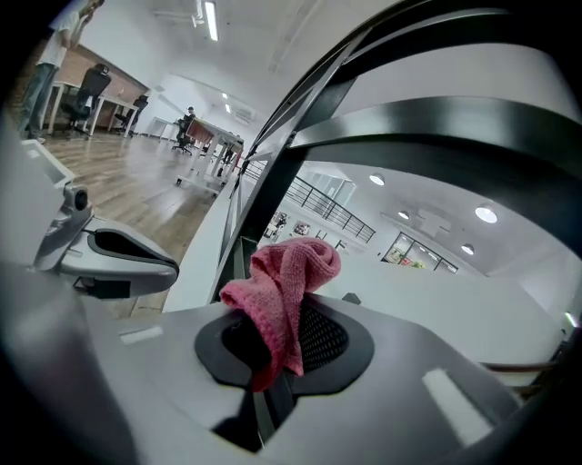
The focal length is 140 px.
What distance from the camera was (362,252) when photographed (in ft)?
23.497

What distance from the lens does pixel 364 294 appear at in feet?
4.089

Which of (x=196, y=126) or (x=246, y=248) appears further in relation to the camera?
(x=196, y=126)

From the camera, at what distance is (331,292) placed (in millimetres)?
1580

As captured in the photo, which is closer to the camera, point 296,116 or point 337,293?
point 296,116

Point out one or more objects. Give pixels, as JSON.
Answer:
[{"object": "cloth", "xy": [286, 273]}]

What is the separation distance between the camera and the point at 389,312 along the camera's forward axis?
3.162ft

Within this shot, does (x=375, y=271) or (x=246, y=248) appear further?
(x=375, y=271)

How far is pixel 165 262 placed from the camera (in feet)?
0.366

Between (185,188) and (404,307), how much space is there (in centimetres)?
253.9

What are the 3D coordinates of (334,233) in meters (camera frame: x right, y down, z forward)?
(1.903, 0.360, 5.857)

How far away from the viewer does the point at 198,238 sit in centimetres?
66.5

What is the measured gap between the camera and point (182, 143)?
9.745 feet

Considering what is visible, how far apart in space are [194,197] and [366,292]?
2048mm

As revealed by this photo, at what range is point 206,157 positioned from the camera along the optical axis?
133.2cm

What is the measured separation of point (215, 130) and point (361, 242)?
7417 millimetres

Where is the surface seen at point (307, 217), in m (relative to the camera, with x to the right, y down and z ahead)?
(0.612, -0.299, 4.924)

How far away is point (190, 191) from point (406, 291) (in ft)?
7.927
